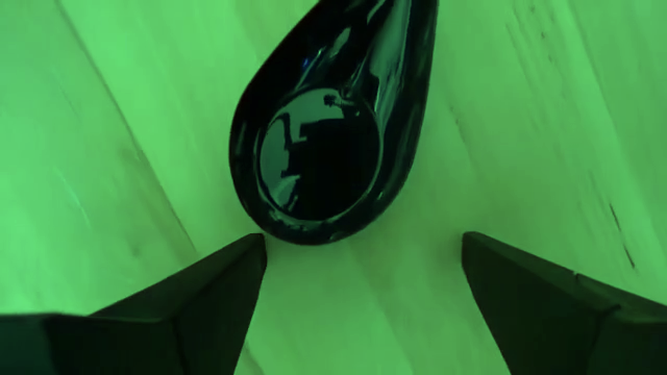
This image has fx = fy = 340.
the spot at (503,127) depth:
110 mm
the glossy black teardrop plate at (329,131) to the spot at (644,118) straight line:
106 mm
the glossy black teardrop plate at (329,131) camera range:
96 mm
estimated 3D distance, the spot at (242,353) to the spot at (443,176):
92 mm
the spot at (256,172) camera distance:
97 mm
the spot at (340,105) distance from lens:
94 mm
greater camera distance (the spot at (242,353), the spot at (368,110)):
the spot at (242,353)
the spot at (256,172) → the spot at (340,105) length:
31 mm
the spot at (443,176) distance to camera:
112 mm
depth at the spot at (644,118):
111 mm
